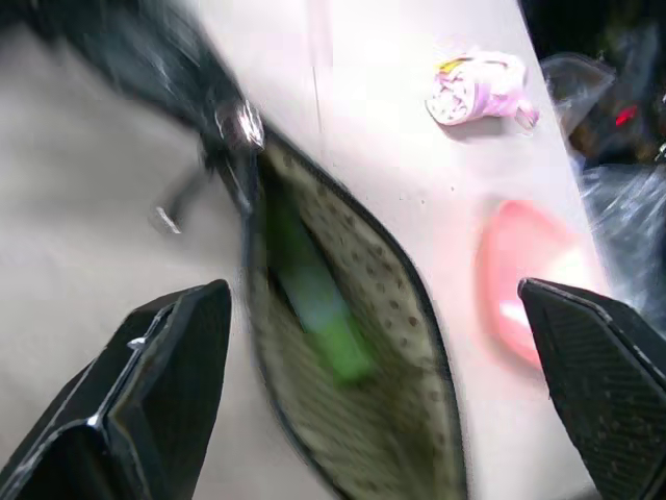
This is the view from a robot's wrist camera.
In camera coordinates, the spot at pixel (546, 341) has a depth of 9 centimeters.
Taking depth into account, the light green highlighter at (317, 302) and the spot at pixel (203, 291) are 14 centimeters apart.
Of the two, the spot at pixel (59, 273) and the light green highlighter at (317, 302), the one nearest the camera is the spot at pixel (59, 273).
The real-world distance between the spot at pixel (475, 116) and the spot at pixel (59, 273) is approximately 35 centimeters.
Measured from the camera, the spot at pixel (70, 321) is 18 centimeters away.
The Euclidean distance from the spot at pixel (546, 341) to the spot at pixel (182, 378) measures 8 centimeters.
